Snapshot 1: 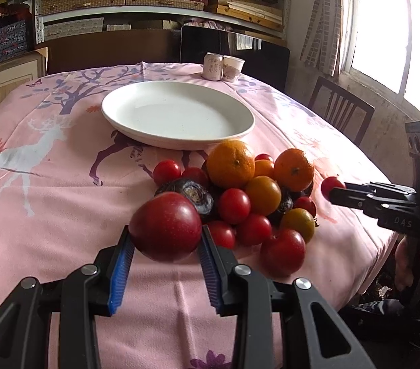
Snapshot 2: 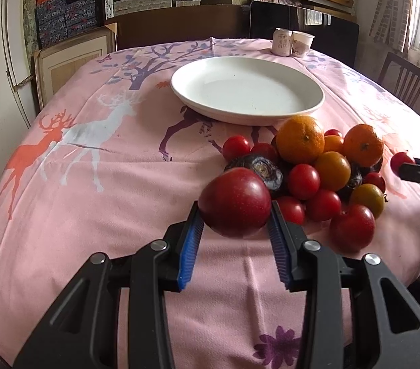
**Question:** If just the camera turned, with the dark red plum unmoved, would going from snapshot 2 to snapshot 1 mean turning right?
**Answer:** yes

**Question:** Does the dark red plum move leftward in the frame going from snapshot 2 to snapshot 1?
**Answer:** yes

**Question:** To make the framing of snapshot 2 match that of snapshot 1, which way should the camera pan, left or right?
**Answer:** right

